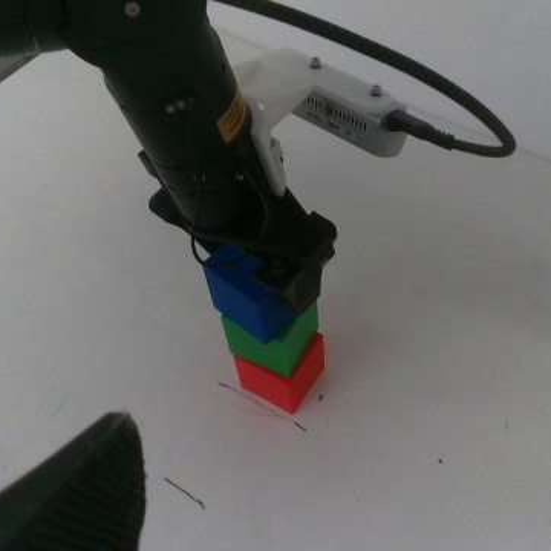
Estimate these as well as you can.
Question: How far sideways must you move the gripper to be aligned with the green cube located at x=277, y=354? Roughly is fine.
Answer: left by 3 cm

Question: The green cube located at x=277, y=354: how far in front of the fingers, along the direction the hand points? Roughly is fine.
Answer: about 33 cm

